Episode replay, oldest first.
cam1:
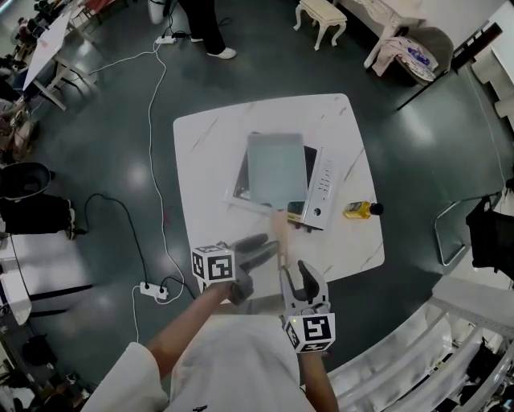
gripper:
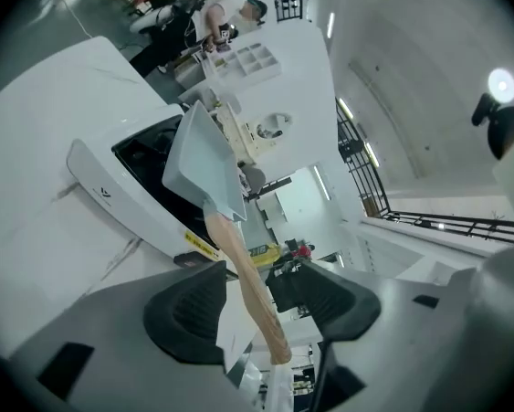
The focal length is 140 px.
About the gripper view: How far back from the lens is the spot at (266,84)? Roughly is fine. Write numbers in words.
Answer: One hundred ninety-seven centimetres
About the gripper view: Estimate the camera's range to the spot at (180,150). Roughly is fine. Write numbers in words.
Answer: Thirteen centimetres
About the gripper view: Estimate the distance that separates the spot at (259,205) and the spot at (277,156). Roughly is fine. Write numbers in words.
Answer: Two hundred sixty-nine centimetres
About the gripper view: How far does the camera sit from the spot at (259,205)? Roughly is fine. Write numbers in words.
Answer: Four hundred sixty-four centimetres
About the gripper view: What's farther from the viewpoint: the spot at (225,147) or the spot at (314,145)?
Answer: The spot at (314,145)
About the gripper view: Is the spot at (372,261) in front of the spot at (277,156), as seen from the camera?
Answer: No
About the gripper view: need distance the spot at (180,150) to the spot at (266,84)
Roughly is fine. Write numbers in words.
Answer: Two hundred eighty-three centimetres
